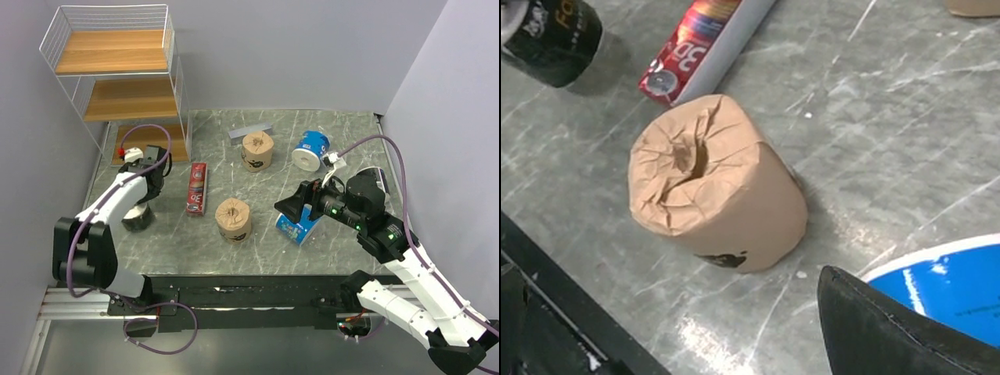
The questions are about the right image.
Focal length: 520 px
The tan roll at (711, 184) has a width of 9.6 cm.
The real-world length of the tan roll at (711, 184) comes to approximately 14.8 cm.
